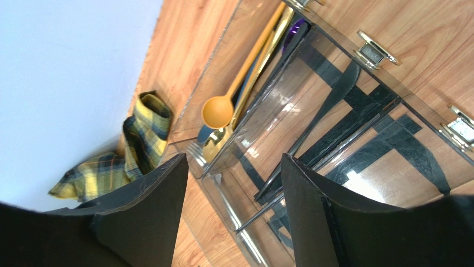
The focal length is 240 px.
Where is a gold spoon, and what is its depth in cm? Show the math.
Pixel: (217, 138)
Endpoints: (205, 159), (292, 15)
Size in the image = √((292 − 205)² + (159 − 15)²) = 168 px
Physical size ≈ 20.1 cm
Distance from the camera = focal length × physical size / size in the image = 240 × 20.1 / 168 = 28.7 cm
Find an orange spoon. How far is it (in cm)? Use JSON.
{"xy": [217, 108], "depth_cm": 31.6}
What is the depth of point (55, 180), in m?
0.580
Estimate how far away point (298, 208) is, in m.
0.106
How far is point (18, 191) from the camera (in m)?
0.537
